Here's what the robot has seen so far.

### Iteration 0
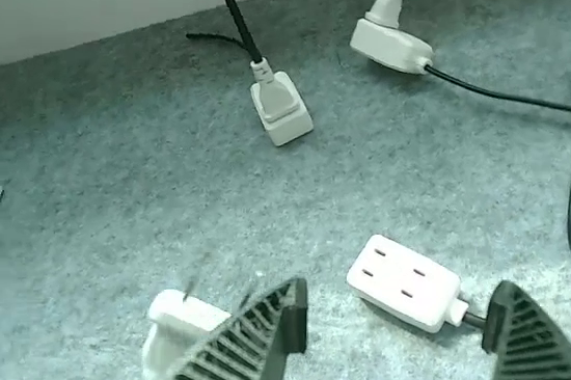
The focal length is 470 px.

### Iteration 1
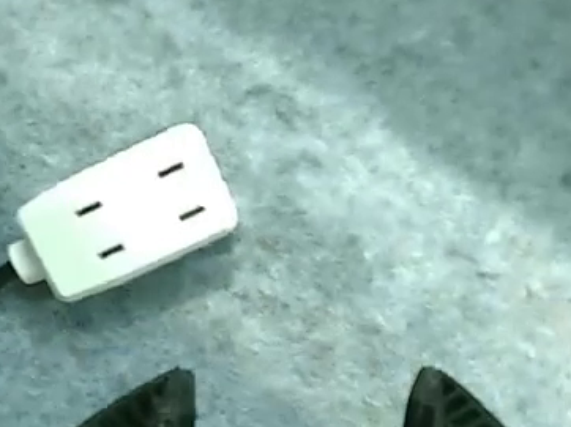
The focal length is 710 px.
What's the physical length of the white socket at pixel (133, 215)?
Approximately 0.059 m
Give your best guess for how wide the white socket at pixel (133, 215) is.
Approximately 0.029 m
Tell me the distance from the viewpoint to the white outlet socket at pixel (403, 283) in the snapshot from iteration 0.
Approximately 0.217 m
